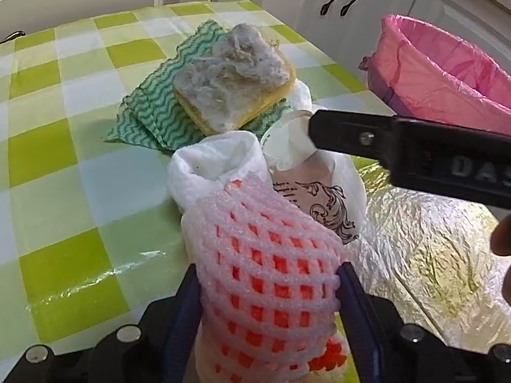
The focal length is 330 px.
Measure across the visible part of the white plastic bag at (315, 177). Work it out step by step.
Real span ≈ 8.4 cm
Opposite edges: (272, 126), (360, 229)
Span in the image = √((360 − 272)² + (229 − 126)²) = 135 px
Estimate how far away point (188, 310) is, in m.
0.09
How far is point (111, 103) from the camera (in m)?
0.25
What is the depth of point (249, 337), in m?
0.10
